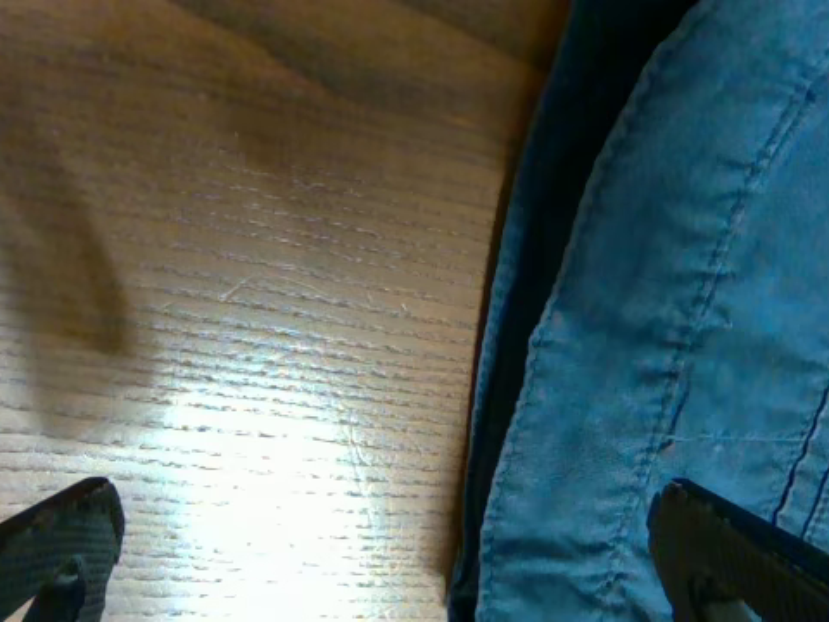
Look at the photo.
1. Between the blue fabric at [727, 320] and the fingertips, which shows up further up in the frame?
In the frame, the blue fabric at [727, 320] appears further up.
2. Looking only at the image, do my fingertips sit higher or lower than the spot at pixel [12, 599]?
In the image, the fingertips appear higher than the spot at pixel [12, 599].
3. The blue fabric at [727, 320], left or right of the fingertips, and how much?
Probably 8.5 cm right.
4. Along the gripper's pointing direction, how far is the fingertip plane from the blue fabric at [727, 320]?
5.3 cm along the approach axis.
